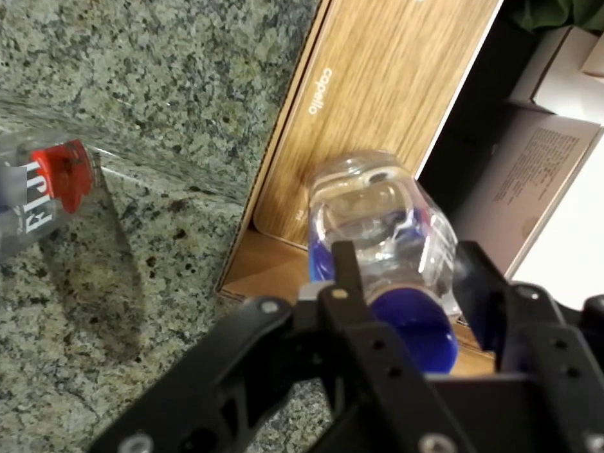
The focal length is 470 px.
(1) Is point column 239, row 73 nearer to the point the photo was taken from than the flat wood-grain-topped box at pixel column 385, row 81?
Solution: No
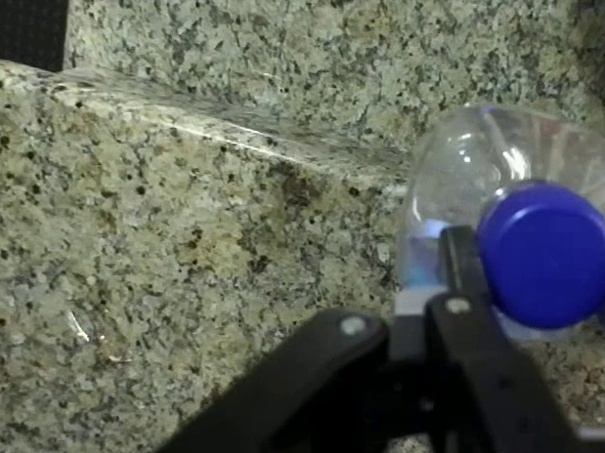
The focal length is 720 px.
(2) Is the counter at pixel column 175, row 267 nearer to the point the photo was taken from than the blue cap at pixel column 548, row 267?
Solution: No
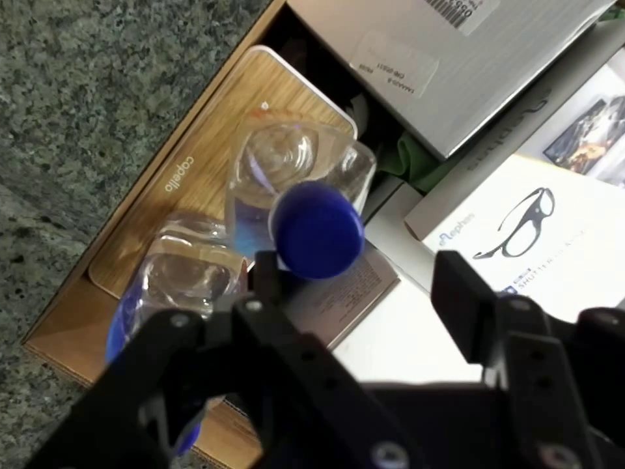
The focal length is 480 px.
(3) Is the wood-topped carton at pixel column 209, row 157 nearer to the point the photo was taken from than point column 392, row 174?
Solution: Yes
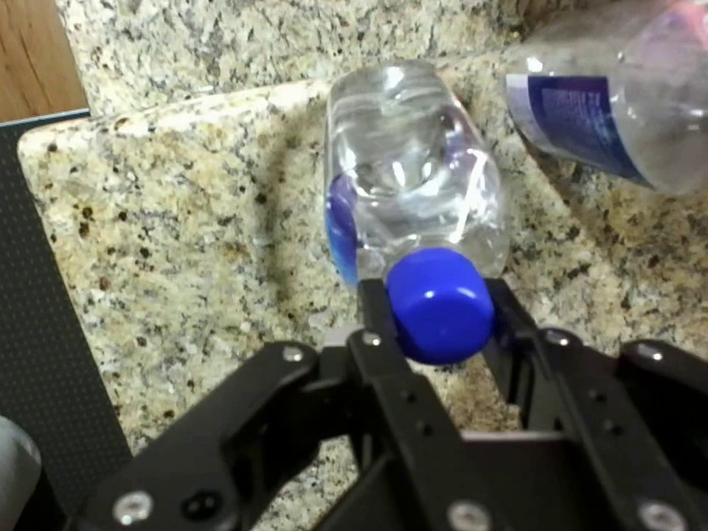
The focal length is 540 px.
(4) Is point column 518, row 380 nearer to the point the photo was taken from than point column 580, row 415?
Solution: No
